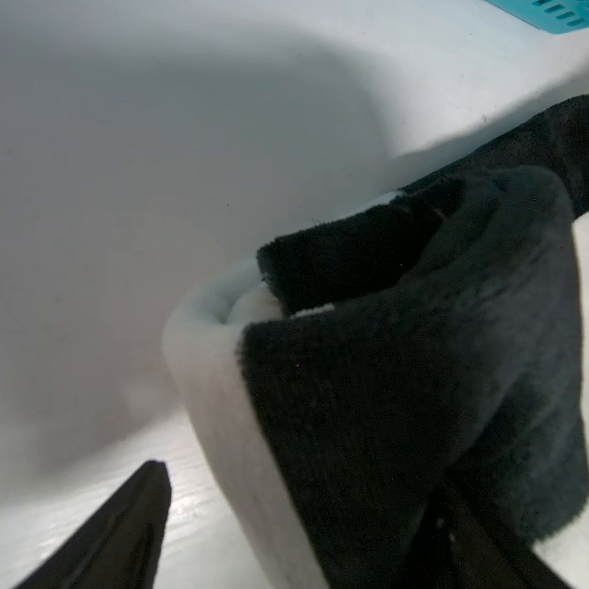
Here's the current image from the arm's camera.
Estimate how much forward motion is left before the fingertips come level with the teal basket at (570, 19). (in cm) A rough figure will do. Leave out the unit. 15
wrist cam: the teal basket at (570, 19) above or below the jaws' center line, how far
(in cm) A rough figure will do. 13 up
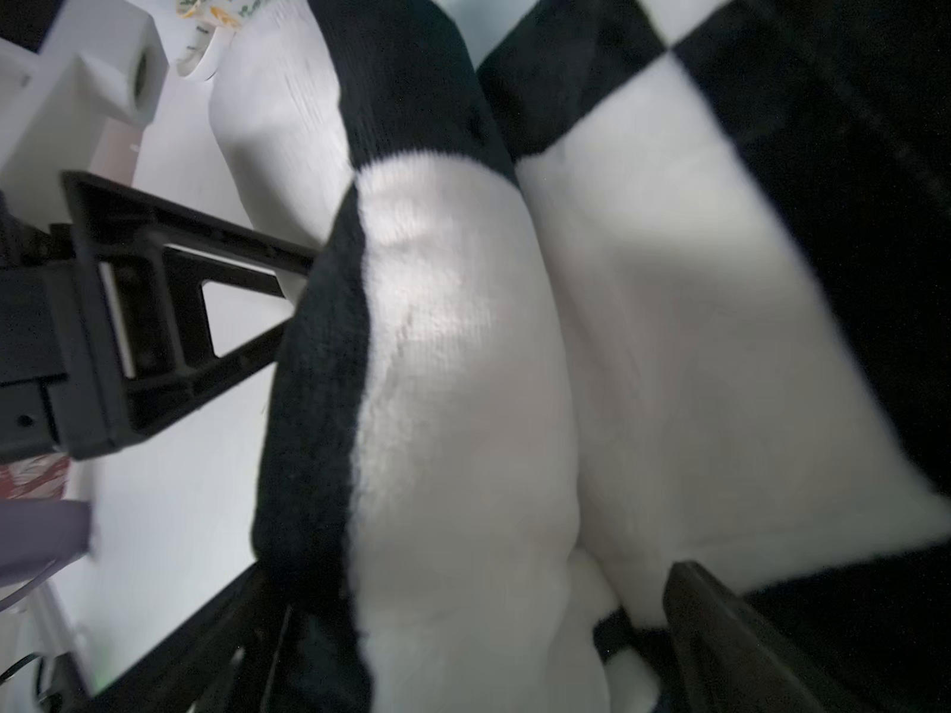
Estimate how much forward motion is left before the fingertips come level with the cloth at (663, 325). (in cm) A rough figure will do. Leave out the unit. 6
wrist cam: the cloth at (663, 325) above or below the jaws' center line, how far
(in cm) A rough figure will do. 4 up
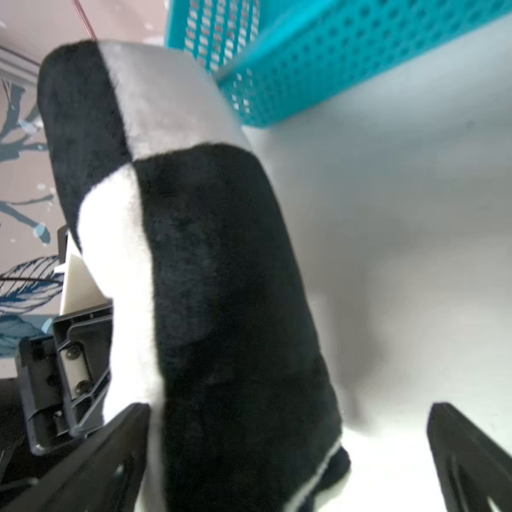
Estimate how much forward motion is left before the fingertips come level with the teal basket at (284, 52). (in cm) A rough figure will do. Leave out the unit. 18
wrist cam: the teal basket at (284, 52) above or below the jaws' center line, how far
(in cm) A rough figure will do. 12 up
